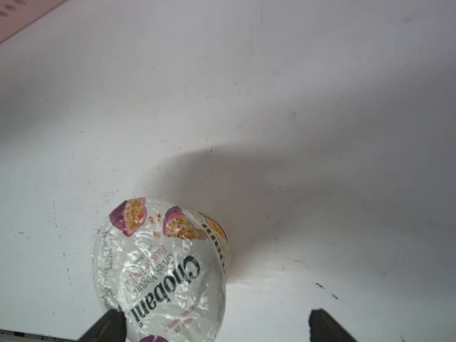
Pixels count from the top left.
Only counting the approach direction, the cup is forward of the fingertip plane by 0.035 metres.
The lateral correction needed for the cup is to the left.
